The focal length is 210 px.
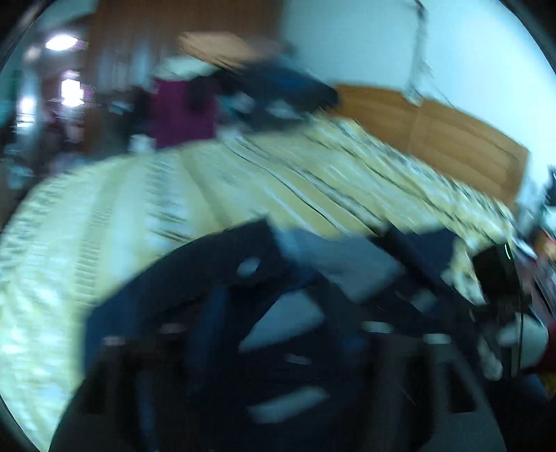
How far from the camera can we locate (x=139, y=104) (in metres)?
0.968

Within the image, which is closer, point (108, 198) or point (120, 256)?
point (120, 256)

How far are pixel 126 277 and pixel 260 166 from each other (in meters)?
0.572

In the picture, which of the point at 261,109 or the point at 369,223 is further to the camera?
the point at 261,109

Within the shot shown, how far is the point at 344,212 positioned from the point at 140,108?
4.434 ft

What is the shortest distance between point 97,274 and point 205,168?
48.9 centimetres

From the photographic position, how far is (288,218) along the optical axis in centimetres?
49.0

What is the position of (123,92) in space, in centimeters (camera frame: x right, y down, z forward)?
(-119.1, -109.3, 106.0)

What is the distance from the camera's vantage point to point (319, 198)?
0.583m

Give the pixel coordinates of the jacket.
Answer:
(340, 275)

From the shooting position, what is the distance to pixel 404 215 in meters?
0.540

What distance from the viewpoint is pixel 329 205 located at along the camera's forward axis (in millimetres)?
555

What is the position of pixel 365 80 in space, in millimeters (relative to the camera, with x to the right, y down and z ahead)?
(631, -1093, 1149)

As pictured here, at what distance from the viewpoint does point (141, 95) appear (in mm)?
947

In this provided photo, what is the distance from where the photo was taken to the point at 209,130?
1.246m

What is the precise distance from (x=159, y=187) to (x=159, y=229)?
7.63 inches

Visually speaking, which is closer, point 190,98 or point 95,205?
point 95,205

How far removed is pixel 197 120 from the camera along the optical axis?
116.5 cm
